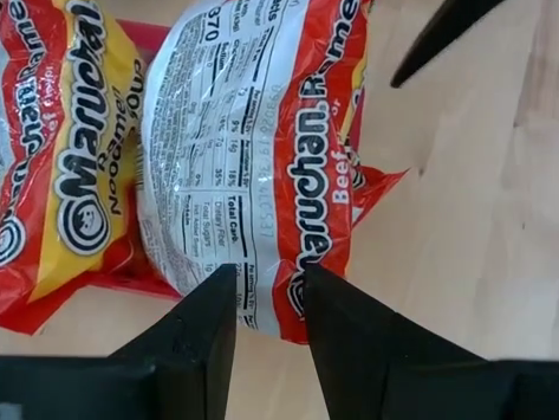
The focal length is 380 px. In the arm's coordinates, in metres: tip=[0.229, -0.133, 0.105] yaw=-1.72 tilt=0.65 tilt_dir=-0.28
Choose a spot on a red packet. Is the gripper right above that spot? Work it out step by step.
Red packet: pixel (253, 148)
Going straight down, the gripper lands at: (268, 278)
Error right in the picture ≈ -0.005 m
Error up in the picture ≈ 0.034 m
Picture right, in the arm's axes = (cos(yaw), sin(yaw)) = (cos(-1.72), sin(-1.72)) = (-0.149, -0.989)
Picture up, in the arm's axes = (-sin(yaw), cos(yaw)) = (0.989, -0.149)
Move = error right × picture right + error up × picture up = -0.005 × (-0.149, -0.989) + 0.034 × (0.989, -0.149) = (0.034, 0.000) m
Target = tip + move = (0.229, -0.133) + (0.034, 0.000) = (0.263, -0.133) m
Distance to move = √(0.034² + 0.000²) = 0.034 m
Lined up (within 0.02 m)? 0.034 ≥ 0.02, so no
